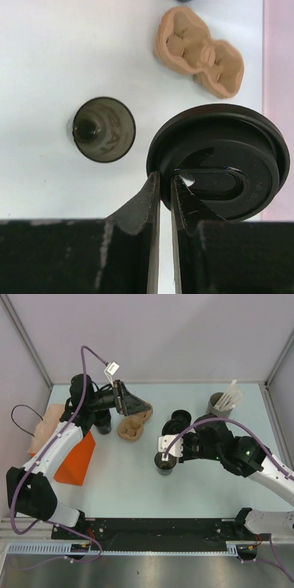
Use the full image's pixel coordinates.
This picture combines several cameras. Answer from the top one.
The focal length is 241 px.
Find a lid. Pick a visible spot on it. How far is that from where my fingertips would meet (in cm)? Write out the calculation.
Where the fingertips would meet: pixel (165, 175), depth ≈ 14.9 cm
Lid: pixel (226, 152), depth ≈ 13.0 cm
Ahead = object depth − fingertip depth = 13.0 − 14.9 = -1.9 cm
Right of the fingertips ≈ 3.3 cm
Down from the fingertips ≈ -1.5 cm
Straight-line distance = √(ahead² + right² + down²) = √((-1.9)² + 3.3² + (-1.5)²) = 4.1 cm
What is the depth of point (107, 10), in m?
0.399
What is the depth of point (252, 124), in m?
0.130
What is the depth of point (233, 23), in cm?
57.8
